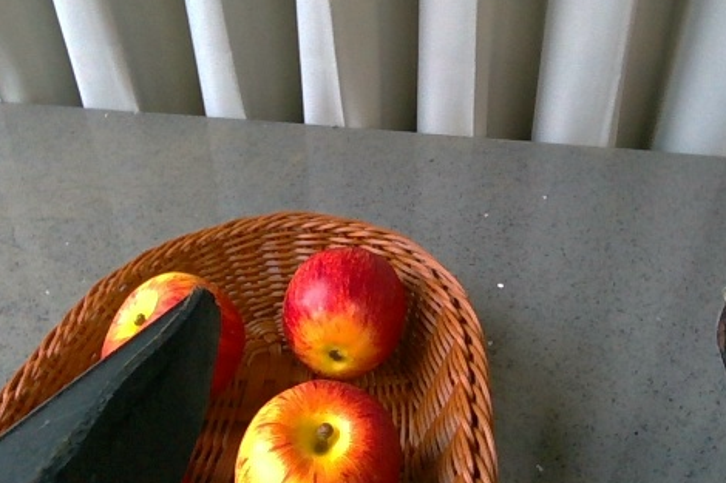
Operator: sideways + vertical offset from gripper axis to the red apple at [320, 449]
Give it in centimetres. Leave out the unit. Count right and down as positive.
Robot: (-4.5, 15.7)
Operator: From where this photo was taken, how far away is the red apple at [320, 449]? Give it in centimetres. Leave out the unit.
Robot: 25.7
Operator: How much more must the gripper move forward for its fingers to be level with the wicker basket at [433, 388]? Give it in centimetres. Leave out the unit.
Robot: 15.7
